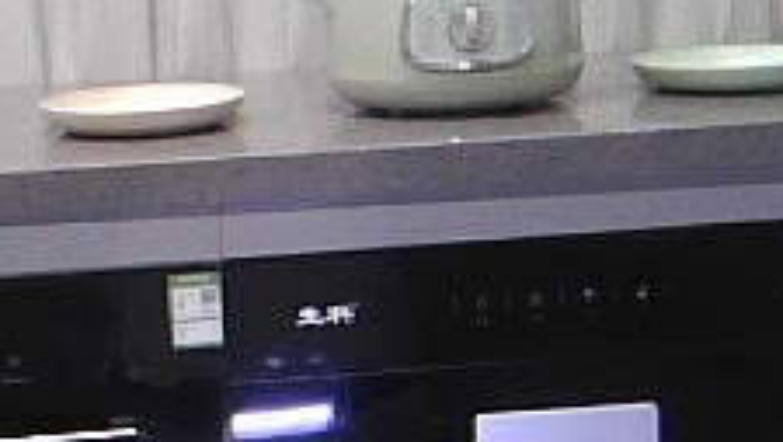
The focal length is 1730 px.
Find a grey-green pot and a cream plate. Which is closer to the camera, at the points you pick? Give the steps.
Grey-green pot: at (461, 36), depth ≈ 152.8 cm
Cream plate: at (140, 102), depth ≈ 169.6 cm
Compare the depths: 152.8 < 169.6
Answer: grey-green pot
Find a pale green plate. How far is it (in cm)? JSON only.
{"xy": [732, 64], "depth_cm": 164.7}
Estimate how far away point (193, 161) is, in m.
1.44
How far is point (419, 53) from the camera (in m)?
1.54
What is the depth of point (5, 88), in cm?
198.7
